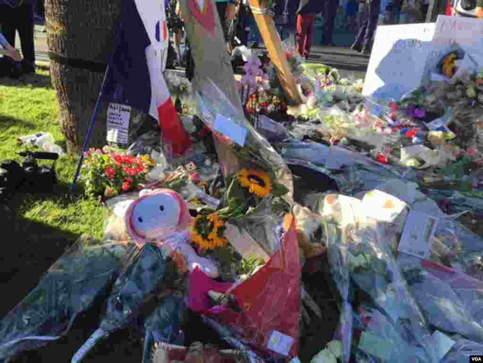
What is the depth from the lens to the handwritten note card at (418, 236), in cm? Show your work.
Opposite edges: (423, 212), (412, 255)
Physical size parallel to the image plane ~ 23.3 cm
Size in pixels = sqrt((423 - 412)**2 + (255 - 212)**2) = 44 px
Focal length ~ 420 px
Depth = focal length * physical size / size in pixels = 420 * 23.3 / 44 = 222.4 cm
